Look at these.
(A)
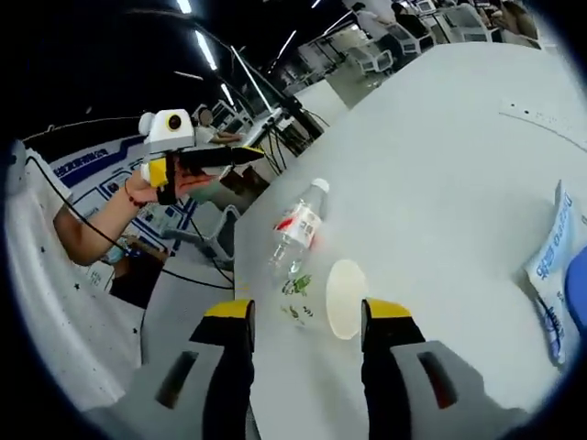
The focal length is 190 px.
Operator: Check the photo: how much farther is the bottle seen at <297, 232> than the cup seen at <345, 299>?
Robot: Around 10.9cm, I think.
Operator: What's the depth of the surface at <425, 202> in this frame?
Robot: Roughly 19.7cm from the viewpoint.
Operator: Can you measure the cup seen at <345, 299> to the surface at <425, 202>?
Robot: 14.5cm
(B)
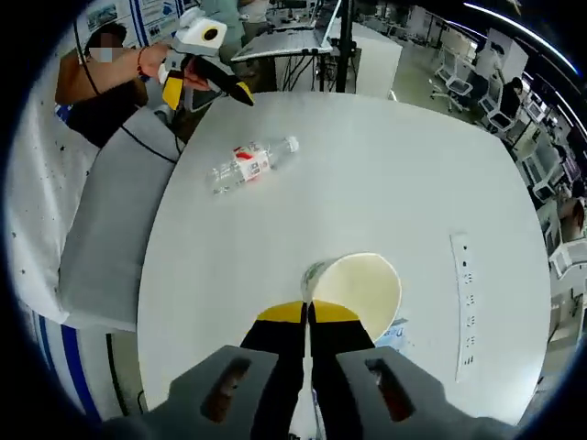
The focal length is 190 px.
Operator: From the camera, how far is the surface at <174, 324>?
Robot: Around 21.6cm.
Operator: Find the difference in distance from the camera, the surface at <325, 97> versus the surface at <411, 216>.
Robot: Estimated 17.2cm.
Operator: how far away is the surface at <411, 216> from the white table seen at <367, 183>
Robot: Around 10.1cm.
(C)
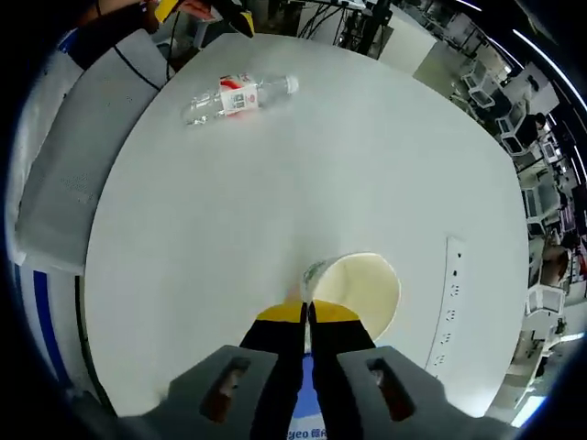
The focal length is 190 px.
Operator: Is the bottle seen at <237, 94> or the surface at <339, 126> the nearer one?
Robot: The bottle seen at <237, 94> is closer.
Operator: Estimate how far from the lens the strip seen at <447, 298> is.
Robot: It's about 22.3cm away.
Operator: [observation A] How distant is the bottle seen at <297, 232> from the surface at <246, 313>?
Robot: Roughly 18.0cm in a straight line.
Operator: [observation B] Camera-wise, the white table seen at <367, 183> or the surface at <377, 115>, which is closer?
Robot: Looks like the white table seen at <367, 183>.
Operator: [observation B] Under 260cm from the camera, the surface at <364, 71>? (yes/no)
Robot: Yes
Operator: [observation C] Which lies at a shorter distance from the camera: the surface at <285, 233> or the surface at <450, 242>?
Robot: It's the surface at <285, 233>.
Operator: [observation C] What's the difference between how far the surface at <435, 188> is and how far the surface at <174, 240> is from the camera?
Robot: 8.4cm, approximately.
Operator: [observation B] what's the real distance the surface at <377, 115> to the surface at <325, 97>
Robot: Roughly 15.5cm in a straight line.
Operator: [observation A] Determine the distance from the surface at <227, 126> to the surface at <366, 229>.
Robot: 500.4cm or so.
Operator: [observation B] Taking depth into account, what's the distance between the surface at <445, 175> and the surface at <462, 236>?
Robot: Roughly 15.2cm.
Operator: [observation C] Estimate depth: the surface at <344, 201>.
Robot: That's 23.9cm.
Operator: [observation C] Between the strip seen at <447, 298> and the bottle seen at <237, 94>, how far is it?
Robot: Around 43.1cm.
